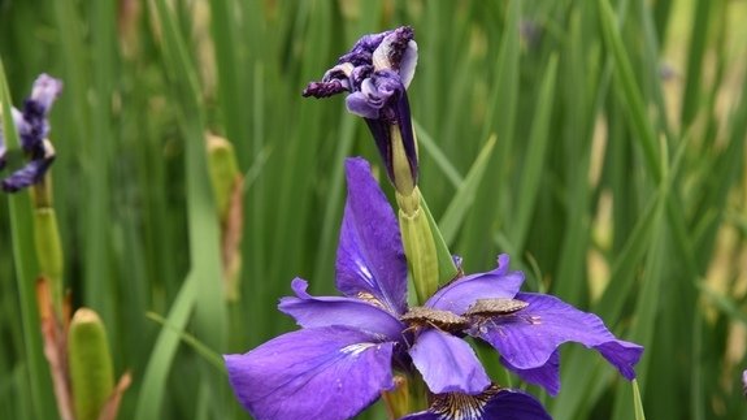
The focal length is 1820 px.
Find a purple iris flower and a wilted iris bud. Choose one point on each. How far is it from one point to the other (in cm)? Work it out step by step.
Purple iris flower: pixel (428, 342), depth ~ 39.8 cm
Wilted iris bud: pixel (379, 96), depth ~ 40.4 cm
Difference in the image plane ~ 5.5 cm
Depth difference = 40.4 - 39.8 = 0.6 cm
Distance = sqrt(difference in the image plane**2 + depth difference**2) = sqrt(5.5**2 + 0.6**2) = 5.5 cm
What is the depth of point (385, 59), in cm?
41.4
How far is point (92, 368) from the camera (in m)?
0.545
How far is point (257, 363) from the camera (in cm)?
38.6
